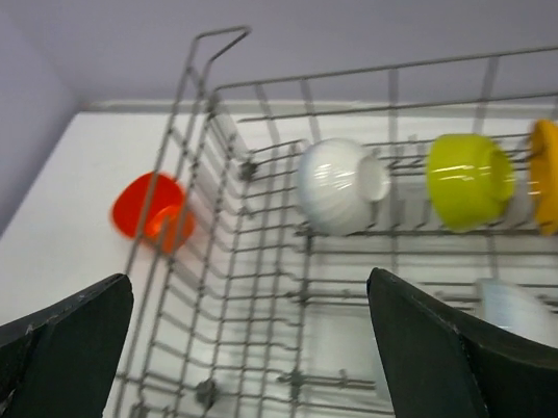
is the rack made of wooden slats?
no, it's made of thin wire bars.
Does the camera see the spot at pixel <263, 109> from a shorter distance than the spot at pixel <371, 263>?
No.
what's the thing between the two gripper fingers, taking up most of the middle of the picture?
it's a wire dish rack.
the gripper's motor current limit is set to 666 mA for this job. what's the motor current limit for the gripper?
666 mA
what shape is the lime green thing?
it's rounded, like a small bowl or cup.
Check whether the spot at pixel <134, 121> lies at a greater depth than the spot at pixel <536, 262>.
Yes.
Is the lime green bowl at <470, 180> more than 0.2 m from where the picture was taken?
Yes.
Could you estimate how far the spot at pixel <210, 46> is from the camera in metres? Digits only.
0.689
